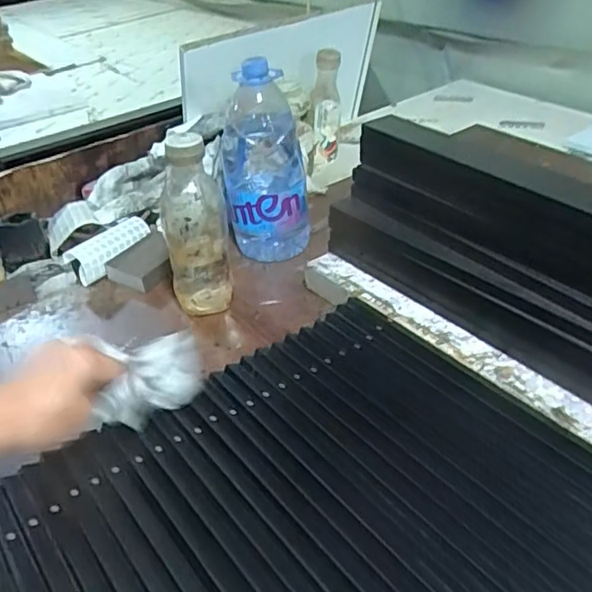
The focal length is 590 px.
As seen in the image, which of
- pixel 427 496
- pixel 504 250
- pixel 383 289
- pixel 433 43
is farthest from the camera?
pixel 433 43

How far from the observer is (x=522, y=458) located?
46.7cm

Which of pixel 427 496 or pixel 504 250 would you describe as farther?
pixel 504 250

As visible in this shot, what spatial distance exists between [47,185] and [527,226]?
2.467 ft

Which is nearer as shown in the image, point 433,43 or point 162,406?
point 162,406

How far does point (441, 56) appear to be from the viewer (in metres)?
1.324

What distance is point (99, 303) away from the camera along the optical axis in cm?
75.5

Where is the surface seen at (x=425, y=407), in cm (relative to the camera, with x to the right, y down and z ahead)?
(11.2, 9.7, 51.5)

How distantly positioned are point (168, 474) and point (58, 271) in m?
0.436

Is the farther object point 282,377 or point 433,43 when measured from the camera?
point 433,43

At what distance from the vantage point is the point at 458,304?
0.603 meters

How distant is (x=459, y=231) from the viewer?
55.5cm

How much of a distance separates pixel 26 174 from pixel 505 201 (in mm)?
739

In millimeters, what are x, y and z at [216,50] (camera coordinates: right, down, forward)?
(-118, -363, 876)

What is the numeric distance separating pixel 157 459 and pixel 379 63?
1185 millimetres

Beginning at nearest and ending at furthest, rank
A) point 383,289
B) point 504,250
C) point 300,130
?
1. point 504,250
2. point 383,289
3. point 300,130

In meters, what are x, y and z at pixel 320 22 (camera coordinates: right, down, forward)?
(0.039, -0.431, 0.933)

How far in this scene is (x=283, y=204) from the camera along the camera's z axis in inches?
29.12

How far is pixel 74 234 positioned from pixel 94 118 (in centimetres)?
63.9

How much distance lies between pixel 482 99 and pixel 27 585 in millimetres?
1138

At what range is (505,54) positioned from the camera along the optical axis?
118.7 centimetres

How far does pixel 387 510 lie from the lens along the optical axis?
0.441m

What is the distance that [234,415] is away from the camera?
52.5cm
